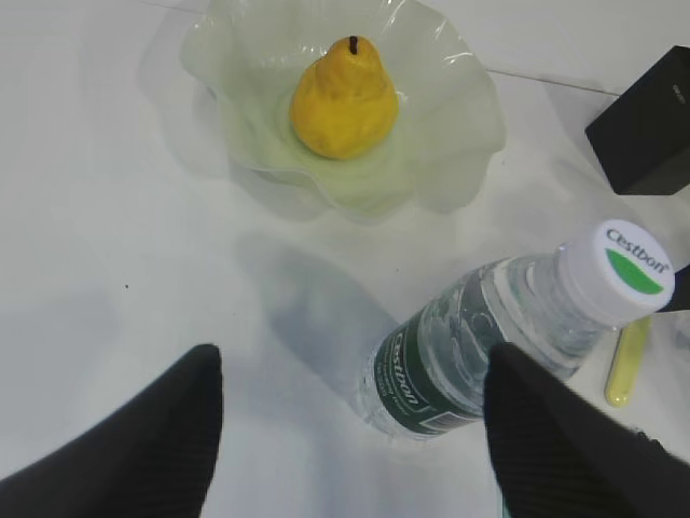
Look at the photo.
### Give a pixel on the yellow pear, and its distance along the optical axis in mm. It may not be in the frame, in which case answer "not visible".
[343, 98], 329 millimeters

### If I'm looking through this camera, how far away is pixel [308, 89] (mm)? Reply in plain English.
Pixel [308, 89] lies at roughly 337 millimeters from the camera.

